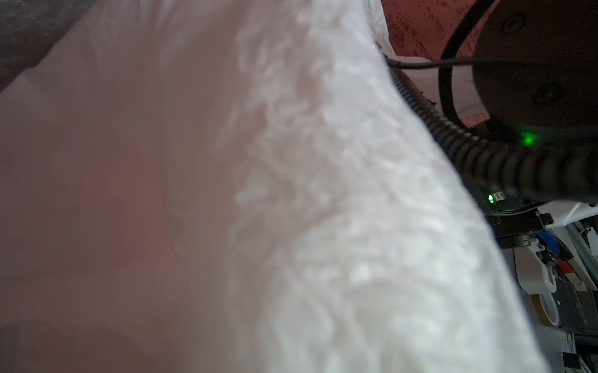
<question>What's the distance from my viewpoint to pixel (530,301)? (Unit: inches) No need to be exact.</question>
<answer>20 inches</answer>
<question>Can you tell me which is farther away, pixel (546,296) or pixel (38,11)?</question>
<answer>Pixel (546,296)</answer>
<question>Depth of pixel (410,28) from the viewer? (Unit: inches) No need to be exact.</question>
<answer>21 inches</answer>
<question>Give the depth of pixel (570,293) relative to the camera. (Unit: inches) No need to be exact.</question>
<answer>23 inches</answer>
